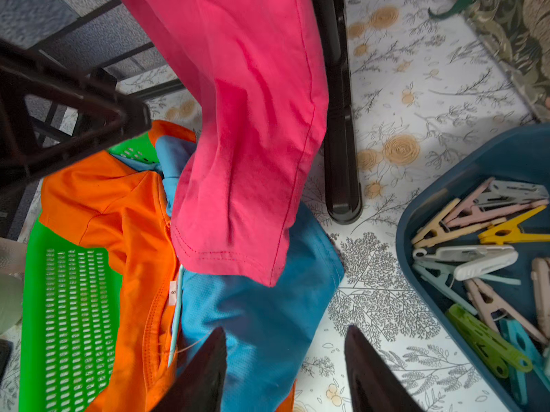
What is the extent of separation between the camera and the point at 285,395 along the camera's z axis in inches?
7.18

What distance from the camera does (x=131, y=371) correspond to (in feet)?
0.771

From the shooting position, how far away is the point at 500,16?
245mm

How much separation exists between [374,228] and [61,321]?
41.9 centimetres

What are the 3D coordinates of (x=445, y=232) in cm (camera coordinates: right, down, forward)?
(17.0, 2.5, 22.4)

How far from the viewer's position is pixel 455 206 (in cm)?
22.1

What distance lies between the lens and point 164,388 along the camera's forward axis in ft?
0.570

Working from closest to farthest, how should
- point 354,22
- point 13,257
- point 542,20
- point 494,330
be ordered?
point 494,330, point 542,20, point 354,22, point 13,257

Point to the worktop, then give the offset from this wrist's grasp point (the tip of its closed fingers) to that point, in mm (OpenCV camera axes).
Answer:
[414,89], offset (172, -188, 192)

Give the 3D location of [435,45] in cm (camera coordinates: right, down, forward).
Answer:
(20.7, -19.3, 29.1)

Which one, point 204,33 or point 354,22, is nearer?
point 204,33

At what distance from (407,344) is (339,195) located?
0.150 m

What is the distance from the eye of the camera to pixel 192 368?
70 mm

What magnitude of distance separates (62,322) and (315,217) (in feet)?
1.181

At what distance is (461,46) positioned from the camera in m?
0.278

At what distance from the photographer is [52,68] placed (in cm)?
11.8

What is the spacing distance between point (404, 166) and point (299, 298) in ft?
0.607

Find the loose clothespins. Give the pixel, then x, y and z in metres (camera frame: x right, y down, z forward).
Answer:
(507, 245), at (0.209, 0.034, 0.200)

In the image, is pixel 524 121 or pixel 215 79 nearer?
pixel 215 79
